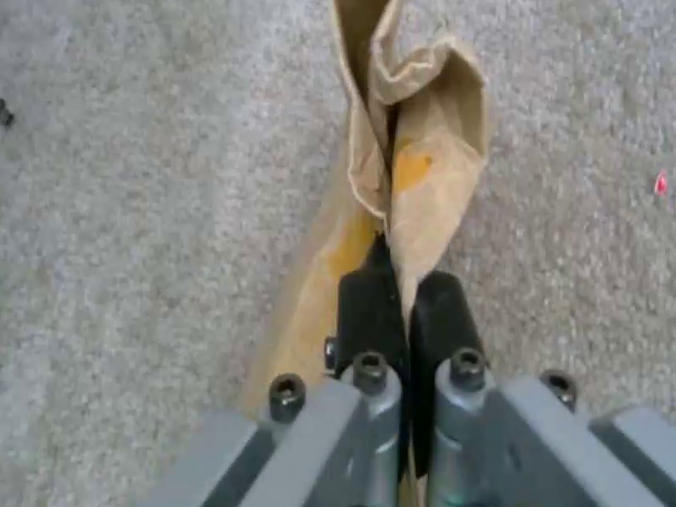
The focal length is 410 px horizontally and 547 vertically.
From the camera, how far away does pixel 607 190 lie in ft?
0.550

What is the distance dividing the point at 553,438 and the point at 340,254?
0.295 ft

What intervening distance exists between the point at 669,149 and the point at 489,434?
153mm

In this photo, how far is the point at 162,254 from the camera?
18.1 cm

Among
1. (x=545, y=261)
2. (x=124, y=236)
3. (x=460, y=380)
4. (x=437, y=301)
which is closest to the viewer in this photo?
(x=460, y=380)

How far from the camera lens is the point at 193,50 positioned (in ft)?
0.681

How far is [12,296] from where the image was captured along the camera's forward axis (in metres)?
0.184

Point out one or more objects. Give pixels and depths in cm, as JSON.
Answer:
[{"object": "tan paper bag", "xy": [408, 170], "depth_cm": 12.9}]

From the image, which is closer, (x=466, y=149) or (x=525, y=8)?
(x=466, y=149)

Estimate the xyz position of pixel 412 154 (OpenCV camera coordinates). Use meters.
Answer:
(0.024, -0.023, 0.130)

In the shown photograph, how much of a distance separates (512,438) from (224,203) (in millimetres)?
144

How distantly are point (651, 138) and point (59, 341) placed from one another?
259mm

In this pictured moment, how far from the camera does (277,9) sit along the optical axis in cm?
20.9

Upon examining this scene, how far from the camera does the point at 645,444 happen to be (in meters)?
0.067

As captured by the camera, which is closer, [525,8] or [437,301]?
[437,301]

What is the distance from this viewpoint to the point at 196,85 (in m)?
0.202

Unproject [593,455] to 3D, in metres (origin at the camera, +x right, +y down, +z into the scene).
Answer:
(0.040, 0.024, 0.062)

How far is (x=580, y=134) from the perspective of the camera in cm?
17.5
